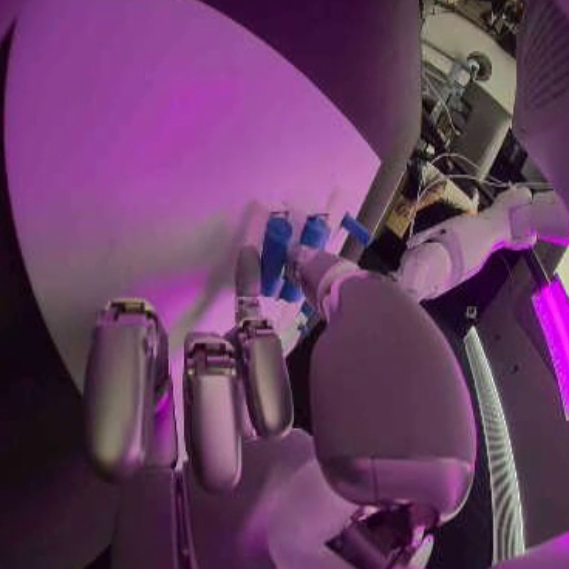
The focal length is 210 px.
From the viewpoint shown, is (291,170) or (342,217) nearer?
(291,170)

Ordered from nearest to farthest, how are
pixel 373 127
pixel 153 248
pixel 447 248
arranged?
pixel 153 248 < pixel 373 127 < pixel 447 248

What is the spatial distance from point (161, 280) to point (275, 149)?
0.278 ft

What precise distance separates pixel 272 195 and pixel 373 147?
0.635 feet

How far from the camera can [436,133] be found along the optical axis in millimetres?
529

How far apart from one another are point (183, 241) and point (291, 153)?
0.080 meters

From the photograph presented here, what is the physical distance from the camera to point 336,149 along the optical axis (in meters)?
0.168

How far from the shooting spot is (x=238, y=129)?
0.287ft

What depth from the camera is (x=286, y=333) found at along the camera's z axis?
350 millimetres

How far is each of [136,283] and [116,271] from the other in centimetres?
1.2

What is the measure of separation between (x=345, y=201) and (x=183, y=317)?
0.721 feet

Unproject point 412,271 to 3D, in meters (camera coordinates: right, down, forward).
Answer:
(0.236, -0.024, 0.344)

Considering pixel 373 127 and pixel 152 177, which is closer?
pixel 152 177

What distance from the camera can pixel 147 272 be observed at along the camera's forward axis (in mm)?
83

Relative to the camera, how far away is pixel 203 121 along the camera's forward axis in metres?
0.072

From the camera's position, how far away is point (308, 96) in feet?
0.358

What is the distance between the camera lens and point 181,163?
2.91 inches

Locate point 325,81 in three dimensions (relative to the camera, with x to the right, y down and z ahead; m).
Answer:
(0.026, -0.107, 0.112)

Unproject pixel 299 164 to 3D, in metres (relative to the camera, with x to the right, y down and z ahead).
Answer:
(0.010, -0.068, 0.139)

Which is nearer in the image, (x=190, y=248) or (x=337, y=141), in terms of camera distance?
(x=190, y=248)

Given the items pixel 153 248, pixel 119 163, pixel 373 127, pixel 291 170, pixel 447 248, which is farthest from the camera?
pixel 447 248

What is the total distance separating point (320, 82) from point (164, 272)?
0.419ft

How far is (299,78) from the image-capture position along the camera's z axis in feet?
0.315
